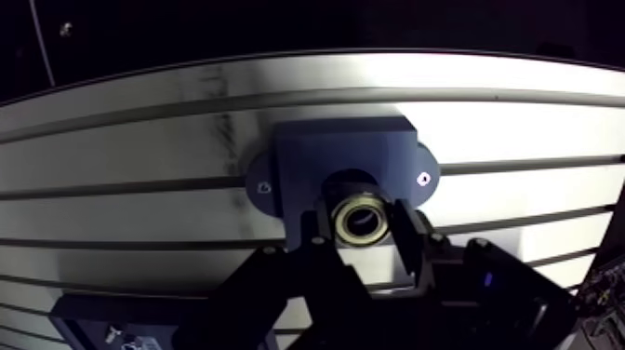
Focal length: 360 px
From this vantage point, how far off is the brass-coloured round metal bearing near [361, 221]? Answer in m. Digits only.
0.181
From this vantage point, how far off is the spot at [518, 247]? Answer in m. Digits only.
0.249
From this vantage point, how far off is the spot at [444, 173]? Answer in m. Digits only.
0.220
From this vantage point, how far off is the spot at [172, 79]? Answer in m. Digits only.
0.189
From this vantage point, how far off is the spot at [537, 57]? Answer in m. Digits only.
0.181
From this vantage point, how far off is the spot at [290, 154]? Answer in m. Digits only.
0.186
